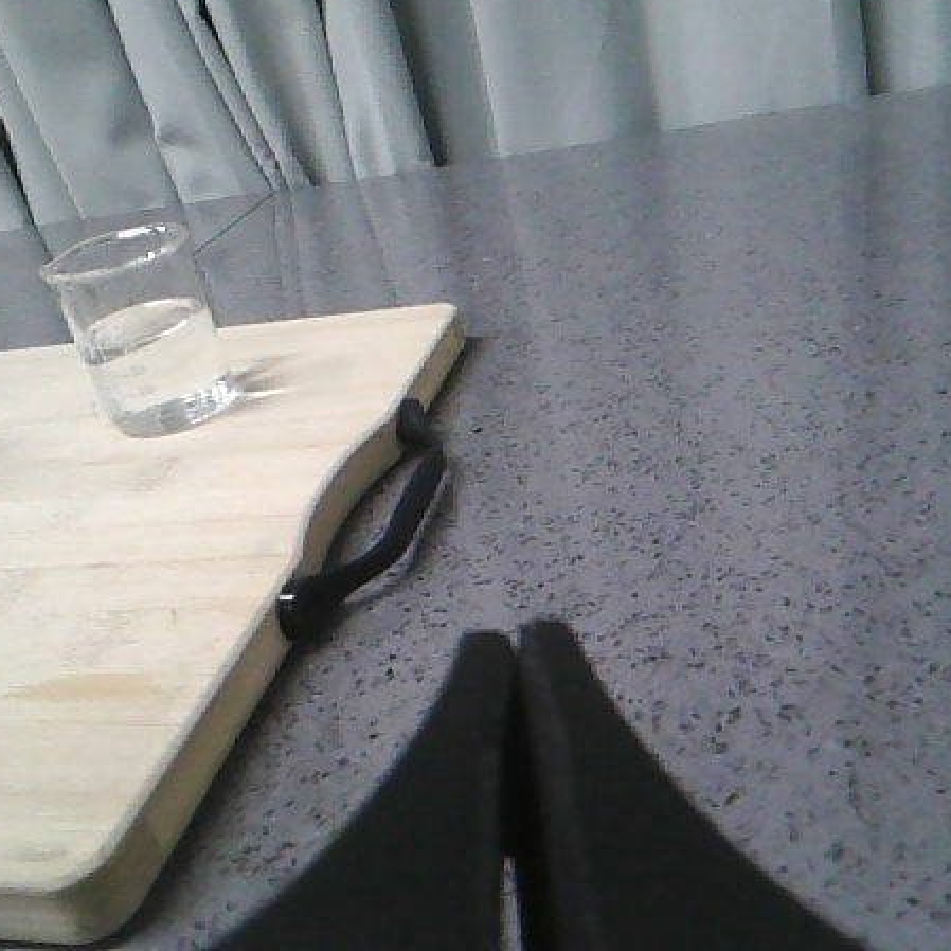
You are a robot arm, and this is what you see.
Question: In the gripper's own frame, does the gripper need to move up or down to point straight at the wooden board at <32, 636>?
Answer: down

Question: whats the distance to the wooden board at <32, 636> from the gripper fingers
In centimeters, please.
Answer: 18.5 centimeters

